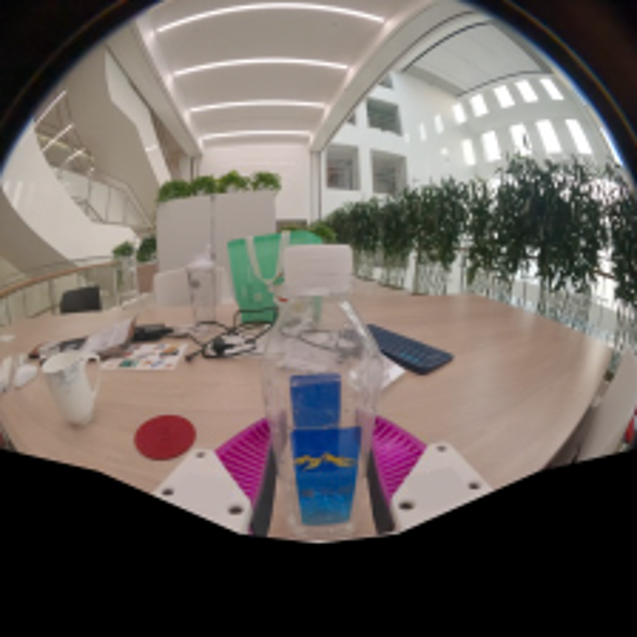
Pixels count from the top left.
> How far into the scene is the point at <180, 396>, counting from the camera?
Around 33.1 cm.
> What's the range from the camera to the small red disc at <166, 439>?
Around 23.2 cm.
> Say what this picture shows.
A gripper with magenta fingers holds a clear plastic bottle over a wooden table in a bright, modern building.
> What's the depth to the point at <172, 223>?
Around 250.2 cm.
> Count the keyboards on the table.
There is one keyboard on the table.
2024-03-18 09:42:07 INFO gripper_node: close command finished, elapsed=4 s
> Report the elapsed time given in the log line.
The elapsed time is 4 s.
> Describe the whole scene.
A fisheye view shows a light wooden table with a mug, a round red mat, cables, a green bag and a keyboard on it, with a clear bottle held by a gripper in front. Behind the table are rows of green plants, white walls and a curved staircase area, lit by strip lights on the ceiling.
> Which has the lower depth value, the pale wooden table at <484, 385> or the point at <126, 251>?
The pale wooden table at <484, 385>.
